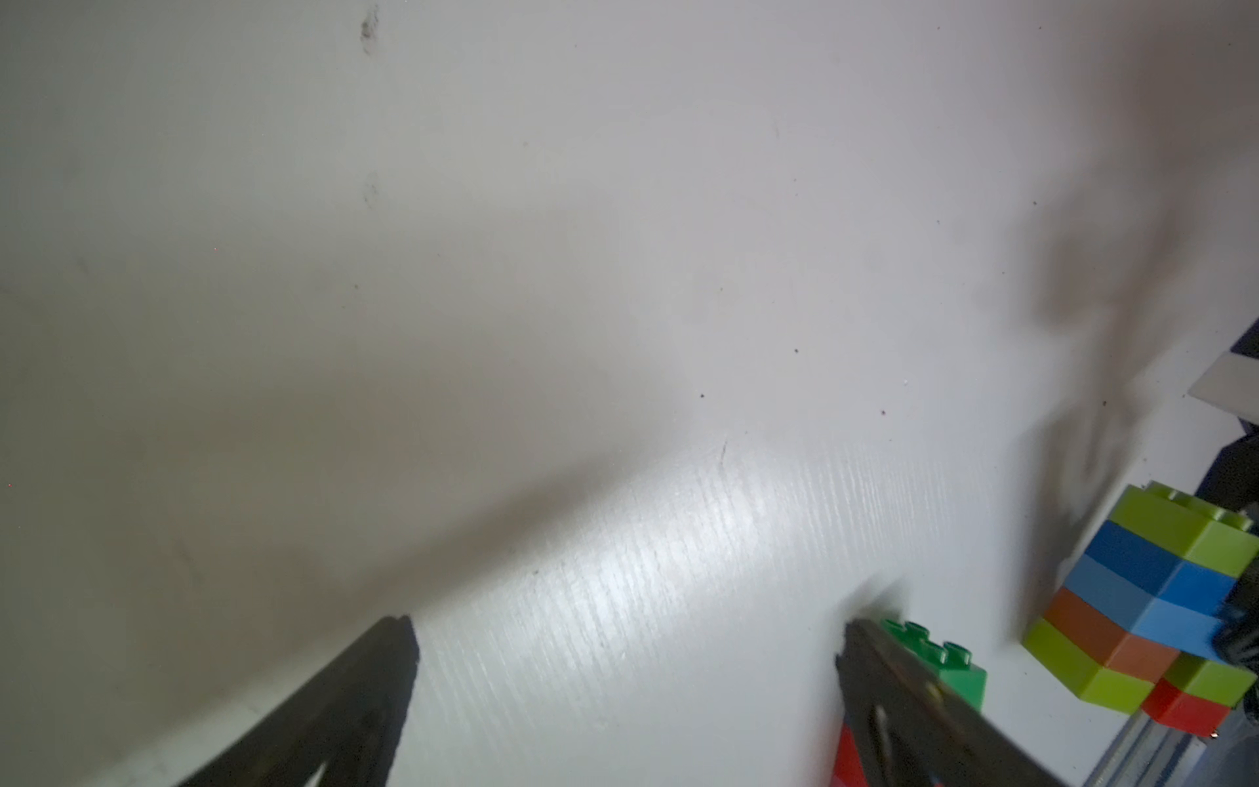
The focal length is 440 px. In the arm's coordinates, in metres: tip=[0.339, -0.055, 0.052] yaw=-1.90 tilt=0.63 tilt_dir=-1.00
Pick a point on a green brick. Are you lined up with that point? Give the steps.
Green brick: pixel (1103, 686)
Where the gripper would land if it went straight down: (572, 572)
Error right in the picture ≈ 0.261 m
Error up in the picture ≈ -0.083 m
Picture right, in the arm's axes = (cos(yaw), sin(yaw)) = (cos(-1.90), sin(-1.90)) = (-0.323, -0.946)
Picture up, in the arm's axes = (-sin(yaw), cos(yaw)) = (0.946, -0.323)
Move = error right × picture right + error up × picture up = 0.261 × (-0.323, -0.946) + (-0.083) × (0.946, -0.323) = (-0.163, -0.220) m
Target = tip + move = (0.339, -0.055) + (-0.163, -0.220) = (0.176, -0.275) m
Distance to move = √((-0.163)² + (-0.220)²) = 0.274 m
Lined up (within 0.02 m)? 0.274 ≥ 0.02, so no
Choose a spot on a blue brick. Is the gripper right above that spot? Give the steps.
Blue brick: pixel (1121, 547)
Where the gripper would land if it went straight down: (572, 572)
Error right in the picture ≈ 0.279 m
Error up in the picture ≈ -0.022 m (measured parallel to the ground, though from here the point appears above the landing spot)
Picture right, in the arm's axes = (cos(yaw), sin(yaw)) = (cos(-1.90), sin(-1.90)) = (-0.323, -0.946)
Picture up, in the arm's axes = (-sin(yaw), cos(yaw)) = (0.946, -0.323)
Move = error right × picture right + error up × picture up = 0.279 × (-0.323, -0.946) + (-0.022) × (0.946, -0.323) = (-0.111, -0.257) m
Target = tip + move = (0.339, -0.055) + (-0.111, -0.257) = (0.228, -0.312) m
Distance to move = √((-0.111)² + (-0.257)²) = 0.280 m
Lined up (within 0.02 m)? 0.280 ≥ 0.02, so no
